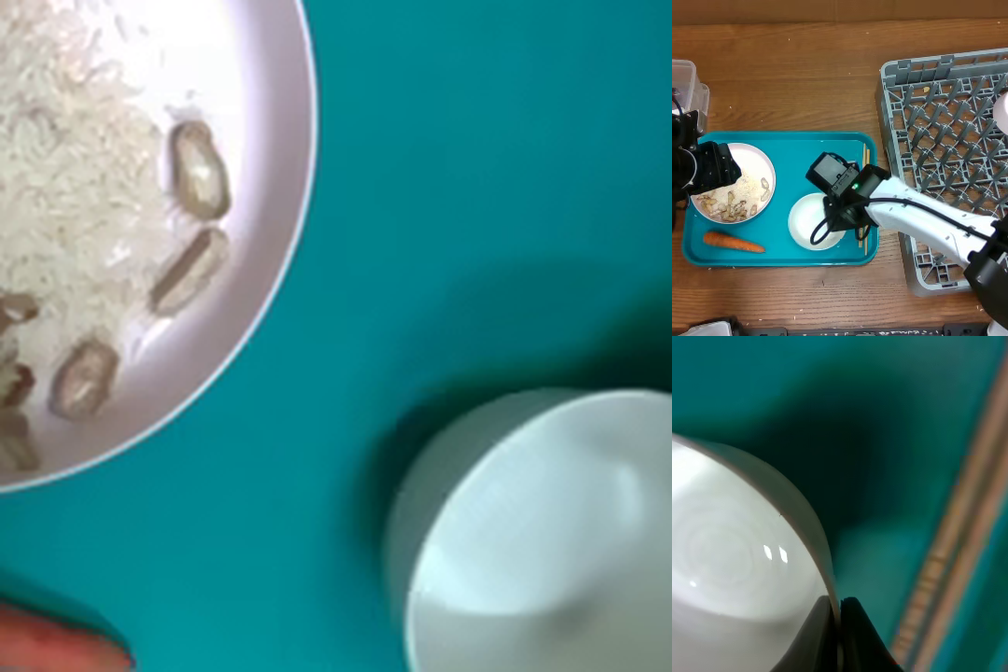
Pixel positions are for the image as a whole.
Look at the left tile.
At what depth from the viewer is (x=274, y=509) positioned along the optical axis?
12.18 inches

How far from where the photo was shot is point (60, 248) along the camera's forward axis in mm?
259

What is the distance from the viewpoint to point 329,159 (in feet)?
0.963

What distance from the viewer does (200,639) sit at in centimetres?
30.9

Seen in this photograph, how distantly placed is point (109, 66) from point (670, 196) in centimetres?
18.5

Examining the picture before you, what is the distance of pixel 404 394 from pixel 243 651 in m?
0.097

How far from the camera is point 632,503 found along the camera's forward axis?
332mm

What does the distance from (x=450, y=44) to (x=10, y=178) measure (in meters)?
0.132

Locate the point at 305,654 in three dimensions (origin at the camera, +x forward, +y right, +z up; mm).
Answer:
(324, -11, -105)

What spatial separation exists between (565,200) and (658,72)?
4.8cm

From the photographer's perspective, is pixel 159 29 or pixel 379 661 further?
pixel 379 661

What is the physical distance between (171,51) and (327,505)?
0.470 ft

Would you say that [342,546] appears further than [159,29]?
Yes

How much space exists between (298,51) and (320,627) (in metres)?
0.179

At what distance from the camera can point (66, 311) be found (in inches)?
10.39

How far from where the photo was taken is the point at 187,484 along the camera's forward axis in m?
0.297

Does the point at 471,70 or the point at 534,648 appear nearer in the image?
the point at 471,70

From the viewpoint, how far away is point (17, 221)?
9.91 inches

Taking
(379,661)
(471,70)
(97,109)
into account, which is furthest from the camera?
(379,661)

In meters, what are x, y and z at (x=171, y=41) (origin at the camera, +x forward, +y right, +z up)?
(0.264, -0.043, 0.076)

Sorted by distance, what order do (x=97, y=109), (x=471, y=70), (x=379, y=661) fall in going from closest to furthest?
(x=97, y=109) < (x=471, y=70) < (x=379, y=661)

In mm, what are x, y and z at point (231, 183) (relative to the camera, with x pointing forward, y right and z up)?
(275, -29, 41)

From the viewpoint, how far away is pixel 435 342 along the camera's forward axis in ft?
1.044
